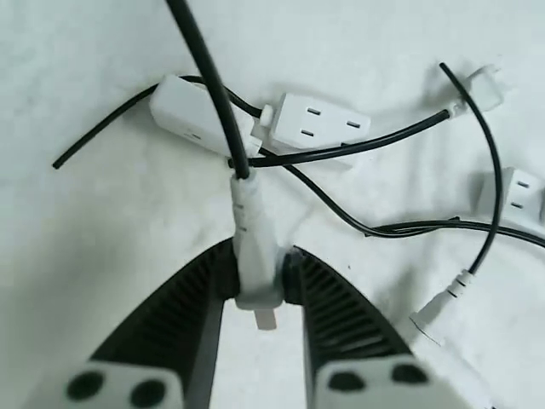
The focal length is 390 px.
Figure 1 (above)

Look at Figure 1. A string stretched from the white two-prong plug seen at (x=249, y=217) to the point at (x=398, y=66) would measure 6 inches.
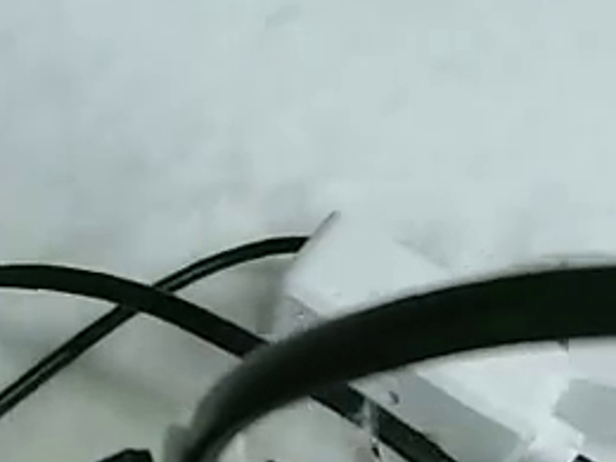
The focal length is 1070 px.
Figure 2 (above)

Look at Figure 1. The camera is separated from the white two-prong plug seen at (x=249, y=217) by 5 inches.
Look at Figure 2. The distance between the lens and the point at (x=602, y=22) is 10 inches.
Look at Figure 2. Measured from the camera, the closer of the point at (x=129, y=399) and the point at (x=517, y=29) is the point at (x=129, y=399).
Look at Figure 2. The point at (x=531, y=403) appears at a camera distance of 7 inches.
